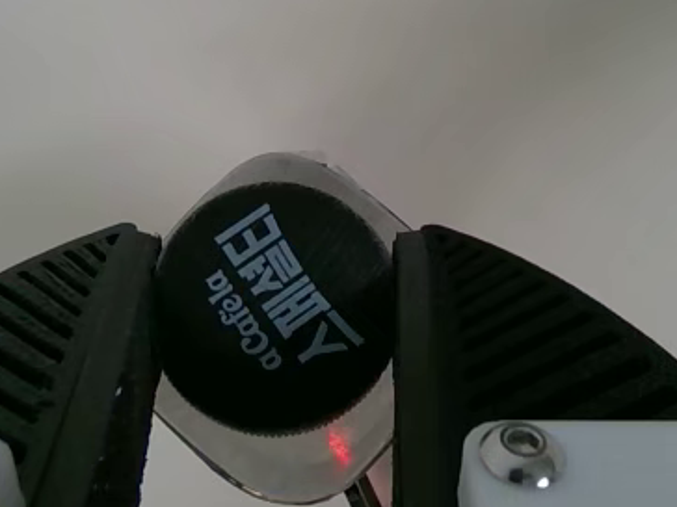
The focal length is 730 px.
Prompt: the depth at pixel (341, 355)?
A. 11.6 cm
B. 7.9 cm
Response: A

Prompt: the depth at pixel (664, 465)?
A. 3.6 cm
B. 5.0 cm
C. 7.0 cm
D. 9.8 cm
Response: C

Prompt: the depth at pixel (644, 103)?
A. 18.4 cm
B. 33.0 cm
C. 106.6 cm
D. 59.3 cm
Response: B

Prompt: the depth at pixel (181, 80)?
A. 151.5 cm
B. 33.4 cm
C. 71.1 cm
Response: B

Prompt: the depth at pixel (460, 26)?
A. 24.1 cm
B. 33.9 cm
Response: B

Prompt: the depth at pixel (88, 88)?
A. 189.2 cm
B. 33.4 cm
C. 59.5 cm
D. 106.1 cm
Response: B

